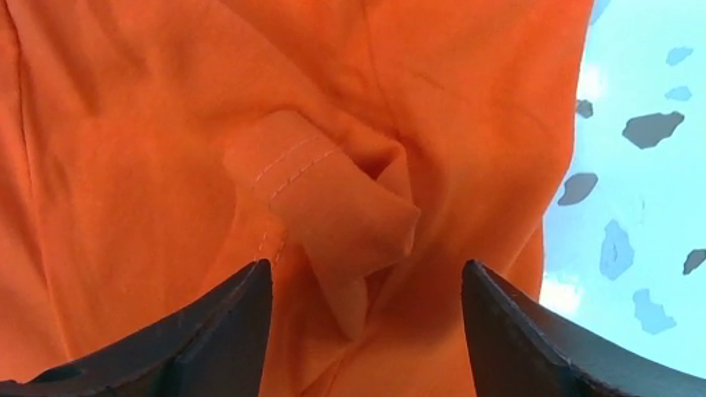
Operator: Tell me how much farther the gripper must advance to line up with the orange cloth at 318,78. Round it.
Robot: 4 cm
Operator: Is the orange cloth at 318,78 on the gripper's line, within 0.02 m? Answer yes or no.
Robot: No
